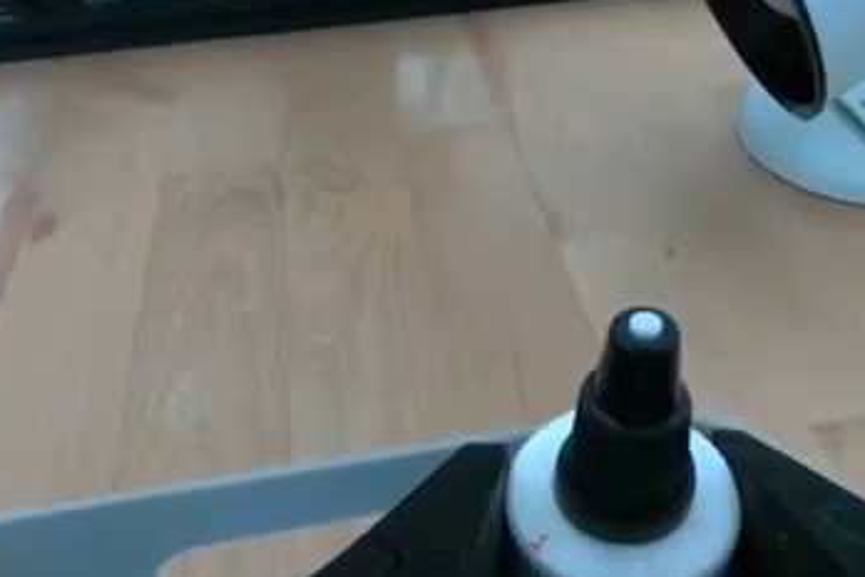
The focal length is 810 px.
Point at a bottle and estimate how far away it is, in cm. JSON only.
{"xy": [620, 481], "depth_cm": 8.0}
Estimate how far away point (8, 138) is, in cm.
28.9
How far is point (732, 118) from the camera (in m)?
0.300
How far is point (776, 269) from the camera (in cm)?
24.3
